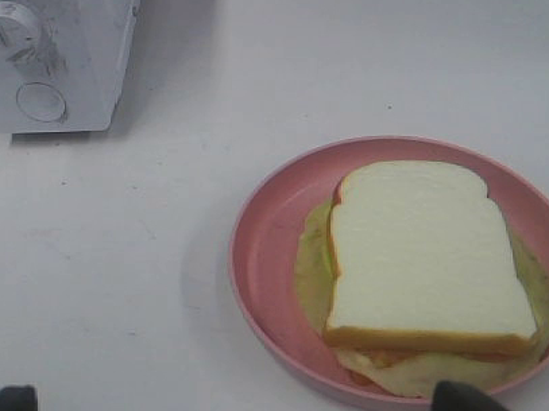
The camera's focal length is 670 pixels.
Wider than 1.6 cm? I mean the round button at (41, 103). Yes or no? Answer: yes
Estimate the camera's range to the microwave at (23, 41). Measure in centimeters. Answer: The microwave at (23, 41) sits about 44.7 cm away.
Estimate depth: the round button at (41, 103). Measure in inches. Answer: I'd say 19.9 in.
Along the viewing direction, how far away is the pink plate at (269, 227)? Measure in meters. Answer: Around 0.461 m.
